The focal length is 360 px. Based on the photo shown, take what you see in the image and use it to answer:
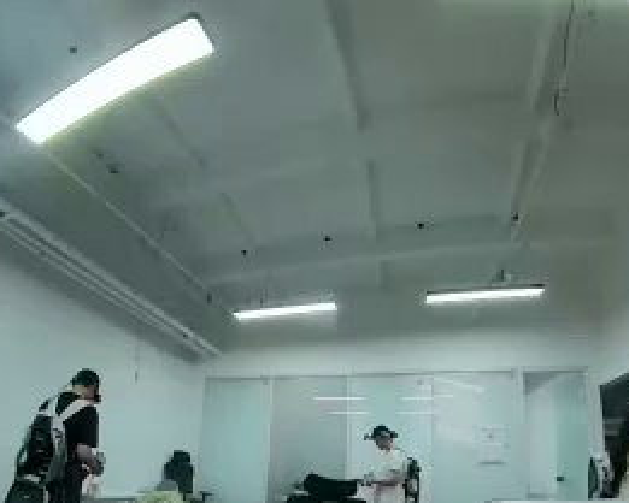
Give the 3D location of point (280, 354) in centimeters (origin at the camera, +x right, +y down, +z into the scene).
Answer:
(-44.4, 145.1, 512.9)

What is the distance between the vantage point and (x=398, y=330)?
5013 millimetres

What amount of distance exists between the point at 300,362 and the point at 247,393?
2.941ft

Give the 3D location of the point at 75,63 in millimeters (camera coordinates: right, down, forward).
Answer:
(-1502, -1429, 2239)

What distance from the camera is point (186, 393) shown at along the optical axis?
15.933ft

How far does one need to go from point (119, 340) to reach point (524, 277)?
511.1cm

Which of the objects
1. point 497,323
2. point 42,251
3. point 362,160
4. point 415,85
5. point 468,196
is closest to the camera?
point 42,251

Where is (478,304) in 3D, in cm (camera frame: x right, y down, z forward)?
(219.9, 60.6, 501.2)

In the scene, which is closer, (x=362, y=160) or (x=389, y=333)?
(x=362, y=160)

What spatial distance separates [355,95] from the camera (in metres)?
3.007

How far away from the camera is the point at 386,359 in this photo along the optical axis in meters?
4.828

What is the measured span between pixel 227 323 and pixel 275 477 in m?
2.484

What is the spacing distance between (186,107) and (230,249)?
2.063 metres

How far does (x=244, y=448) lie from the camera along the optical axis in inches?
176.57

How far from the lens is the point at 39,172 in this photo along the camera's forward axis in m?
2.750

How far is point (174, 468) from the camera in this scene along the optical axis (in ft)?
13.246

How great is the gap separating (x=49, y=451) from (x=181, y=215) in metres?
2.896

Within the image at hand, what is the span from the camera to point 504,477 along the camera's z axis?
151.11 inches

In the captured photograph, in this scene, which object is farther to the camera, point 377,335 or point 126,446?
point 377,335

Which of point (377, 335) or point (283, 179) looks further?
point (377, 335)

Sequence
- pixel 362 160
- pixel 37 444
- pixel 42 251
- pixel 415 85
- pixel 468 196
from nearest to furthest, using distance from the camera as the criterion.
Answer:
pixel 37 444
pixel 42 251
pixel 415 85
pixel 362 160
pixel 468 196

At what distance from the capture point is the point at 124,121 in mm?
2864

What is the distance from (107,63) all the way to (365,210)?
9.564 feet
